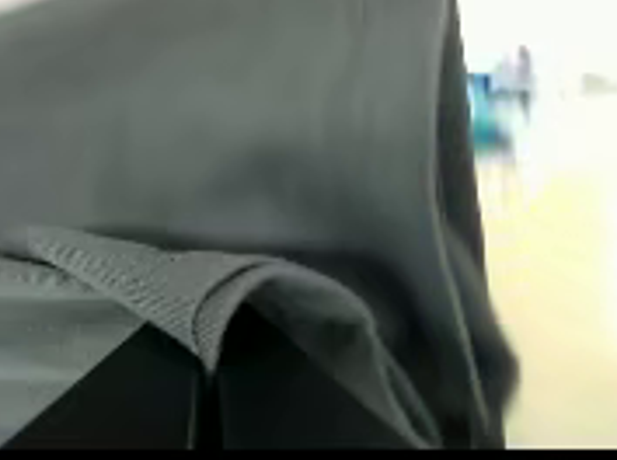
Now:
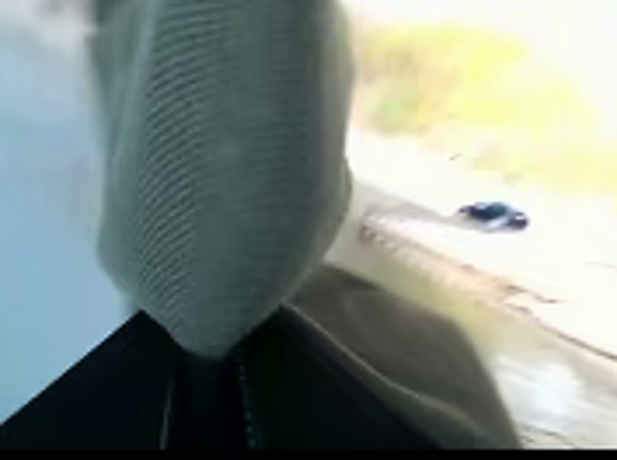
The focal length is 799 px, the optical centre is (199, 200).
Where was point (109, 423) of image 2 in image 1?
on the gripper
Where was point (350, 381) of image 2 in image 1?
on the gripper
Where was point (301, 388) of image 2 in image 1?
on the gripper
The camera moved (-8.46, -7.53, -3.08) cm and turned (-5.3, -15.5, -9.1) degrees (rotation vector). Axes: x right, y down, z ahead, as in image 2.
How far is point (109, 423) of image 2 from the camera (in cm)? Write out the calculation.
Match in image 1: it moves with the camera, so can't triangulate
Depth by eye: about 10.5 cm
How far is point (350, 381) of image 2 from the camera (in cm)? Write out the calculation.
Match in image 1: it moves with the camera, so can't triangulate
Depth by eye: about 11.7 cm
